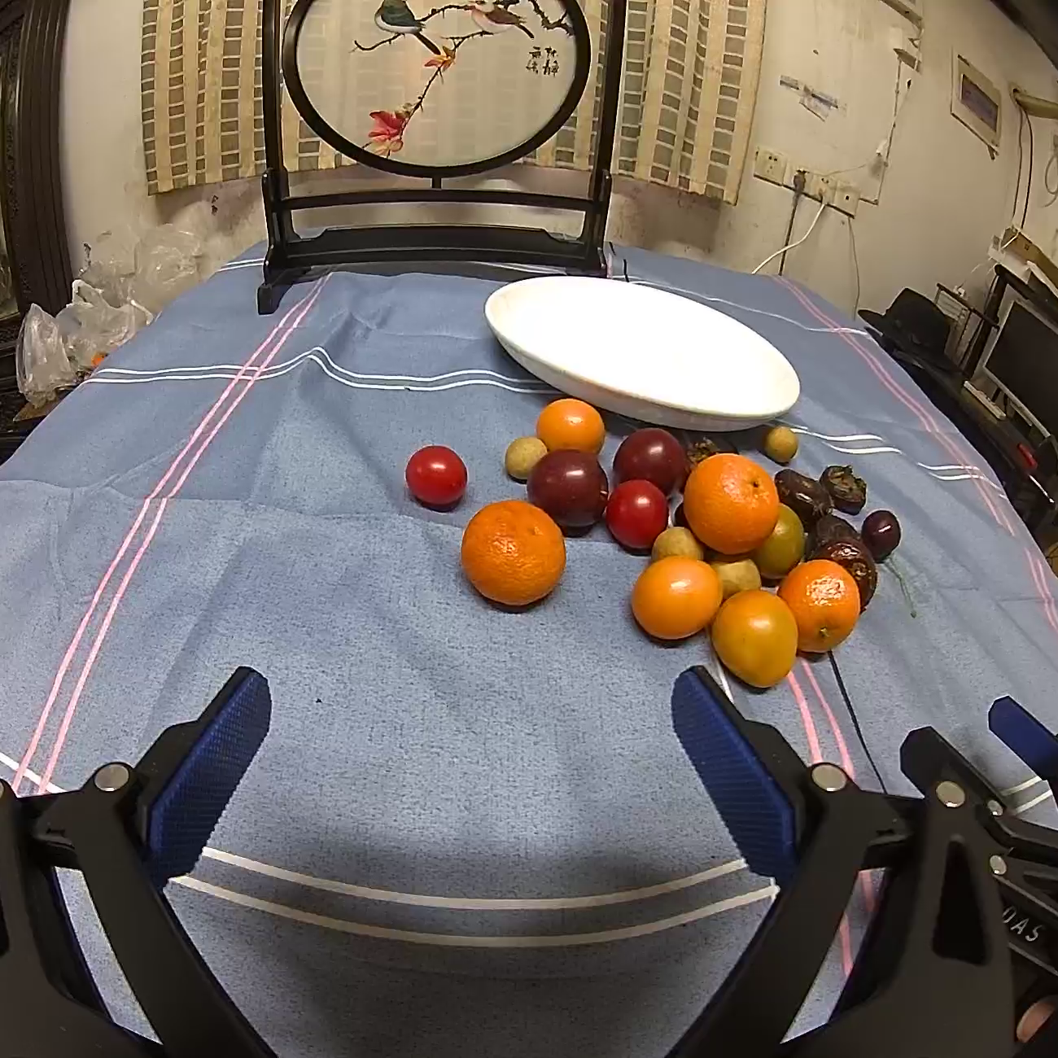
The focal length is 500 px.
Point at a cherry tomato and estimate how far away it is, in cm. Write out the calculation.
Pixel: (436, 472)
Edges: (436, 445), (436, 507)
Size in pixels = 507 − 445 = 62 px
True size ≈ 3.0 cm
Distance = focal length × true size / size in pixels = 500 × 3.0 / 62 = 24.2 cm
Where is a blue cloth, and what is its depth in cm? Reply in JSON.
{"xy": [473, 846], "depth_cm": 14.0}
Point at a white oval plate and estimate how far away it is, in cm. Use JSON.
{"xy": [649, 354], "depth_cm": 38.2}
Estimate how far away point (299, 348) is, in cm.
35.7
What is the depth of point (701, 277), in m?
0.591
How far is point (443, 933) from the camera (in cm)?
11.8
